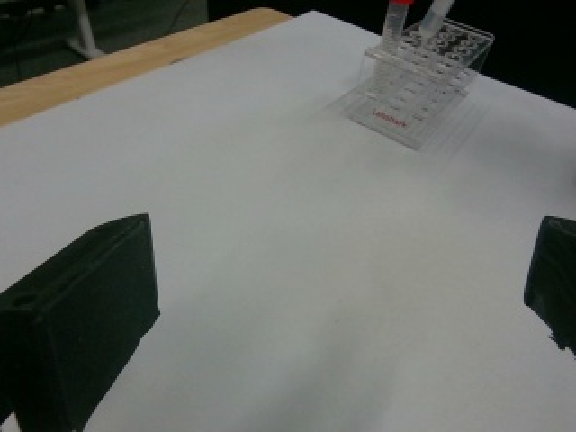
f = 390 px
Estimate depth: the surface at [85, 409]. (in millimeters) Around 68 mm.
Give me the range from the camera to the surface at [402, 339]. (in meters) Around 0.232 m.
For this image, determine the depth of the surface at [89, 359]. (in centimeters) Around 6.9 cm.
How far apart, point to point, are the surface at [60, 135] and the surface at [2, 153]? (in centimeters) Around 4.3 cm.
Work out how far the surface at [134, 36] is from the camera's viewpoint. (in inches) Around 73.1 in.
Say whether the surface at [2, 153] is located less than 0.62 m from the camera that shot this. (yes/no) Yes.
